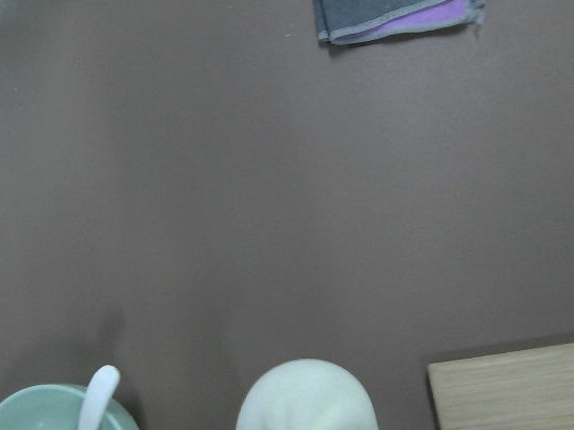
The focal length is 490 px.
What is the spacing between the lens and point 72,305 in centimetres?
40.3

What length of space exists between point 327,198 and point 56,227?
0.234 metres

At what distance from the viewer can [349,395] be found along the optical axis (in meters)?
0.160

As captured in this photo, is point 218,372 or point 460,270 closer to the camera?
point 460,270

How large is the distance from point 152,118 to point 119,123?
0.101ft

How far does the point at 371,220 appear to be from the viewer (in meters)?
0.368

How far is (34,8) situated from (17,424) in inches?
14.07

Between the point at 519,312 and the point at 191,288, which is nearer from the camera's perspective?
the point at 519,312

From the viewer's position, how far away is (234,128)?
394 millimetres

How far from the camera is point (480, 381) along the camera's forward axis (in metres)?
0.325

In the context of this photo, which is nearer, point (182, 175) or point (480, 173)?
point (480, 173)

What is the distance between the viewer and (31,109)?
0.429 metres

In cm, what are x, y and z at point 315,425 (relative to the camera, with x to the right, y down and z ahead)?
(0.9, 6.3, 14.6)

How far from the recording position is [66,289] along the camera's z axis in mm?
405

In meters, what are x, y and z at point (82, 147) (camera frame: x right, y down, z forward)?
(-0.176, -0.058, 0.416)

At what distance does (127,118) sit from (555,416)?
0.387 metres

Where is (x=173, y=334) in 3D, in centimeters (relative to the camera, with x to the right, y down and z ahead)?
(-9.0, 9.6, 38.5)

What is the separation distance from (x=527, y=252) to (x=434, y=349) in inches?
3.71

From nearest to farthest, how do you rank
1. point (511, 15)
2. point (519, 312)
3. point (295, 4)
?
point (519, 312) < point (511, 15) < point (295, 4)

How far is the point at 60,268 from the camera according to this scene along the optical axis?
40.8 centimetres

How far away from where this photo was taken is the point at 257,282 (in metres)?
0.378

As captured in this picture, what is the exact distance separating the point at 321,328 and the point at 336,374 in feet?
0.652

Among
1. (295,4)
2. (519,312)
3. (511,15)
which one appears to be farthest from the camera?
(295,4)
